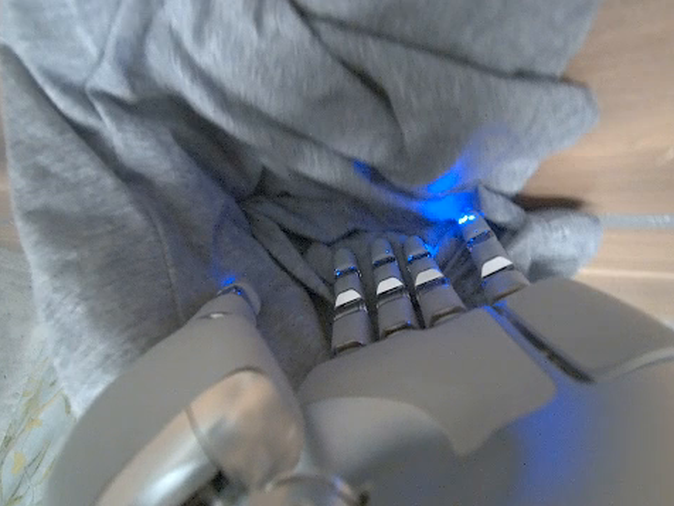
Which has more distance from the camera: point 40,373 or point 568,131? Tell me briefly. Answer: Between point 568,131 and point 40,373, the object deeper in the scene is point 40,373.
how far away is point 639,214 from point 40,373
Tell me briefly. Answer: Measured in 3D, the distance from point 40,373 to point 639,214 is 45.5 inches.
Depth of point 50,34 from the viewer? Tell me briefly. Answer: The distance from the camera to point 50,34 is 4.5 inches.
